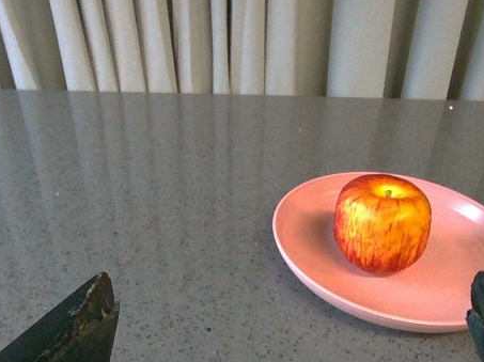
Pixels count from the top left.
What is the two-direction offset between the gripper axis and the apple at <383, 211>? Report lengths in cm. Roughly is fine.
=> right by 8 centimetres, then down by 9 centimetres
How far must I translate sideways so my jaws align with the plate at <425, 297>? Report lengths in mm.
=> right by 122 millimetres
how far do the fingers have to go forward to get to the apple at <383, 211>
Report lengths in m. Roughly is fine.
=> 0.17 metres
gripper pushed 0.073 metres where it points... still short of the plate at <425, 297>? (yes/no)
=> yes
